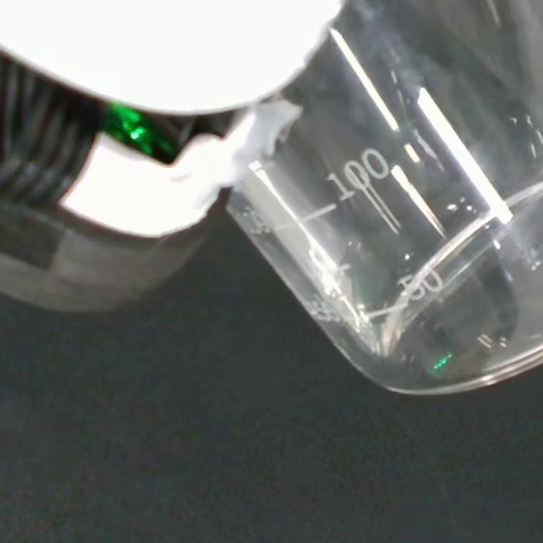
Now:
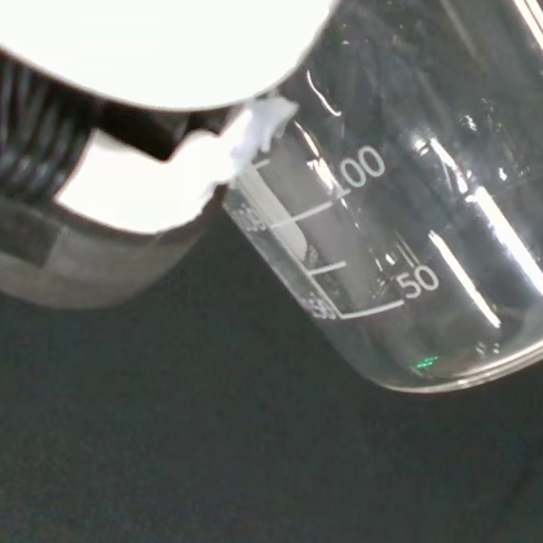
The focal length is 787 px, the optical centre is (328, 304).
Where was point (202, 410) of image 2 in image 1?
[264, 449]
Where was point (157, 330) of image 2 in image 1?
[214, 362]
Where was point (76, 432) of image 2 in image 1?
[131, 472]
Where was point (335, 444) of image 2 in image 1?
[412, 487]
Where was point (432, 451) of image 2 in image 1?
[523, 498]
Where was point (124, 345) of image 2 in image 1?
[180, 379]
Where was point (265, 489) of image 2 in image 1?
[336, 537]
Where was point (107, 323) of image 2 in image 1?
[162, 356]
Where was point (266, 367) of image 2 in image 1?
[333, 402]
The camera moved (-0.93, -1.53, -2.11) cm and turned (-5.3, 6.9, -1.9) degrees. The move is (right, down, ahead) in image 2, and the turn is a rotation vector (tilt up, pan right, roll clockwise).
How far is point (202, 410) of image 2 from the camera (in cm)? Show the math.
Same point in image 1: (264, 449)
Lens distortion: small
Without the rotation = (264, 449) rotated by (5.3, -6.9, 1.9) degrees = (165, 373)
Disparity in x = 165 - 202 = -37 px
Pixels from centre = 165 - 328 = -163 px
Depth = (focal length × move right - pixels from centre × move ahead) / disparity = (787 × (-0.93) - (-163) × (-2.11)) / (-37) = (-731.91 - 343.93) / (-37) = -1075.84 / (-37) = 29.1 cm
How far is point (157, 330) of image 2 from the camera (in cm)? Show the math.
Same point in image 1: (214, 362)
Lens distortion: small
Without the rotation = (214, 362) rotated by (5.3, -6.9, 1.9) degrees = (115, 284)
Disparity in y = 284 - 330 = -46 px
Pixels from centre = 284 - 304 = -20 px
Depth = (focal length × move down - pixels from centre × move ahead) / disparity = (787 × (-1.53) - (-20) × (-2.11)) / (-46) = (-1204.11 - 42.2) / (-46) = -1246.31 / (-46) = 27.1 cm
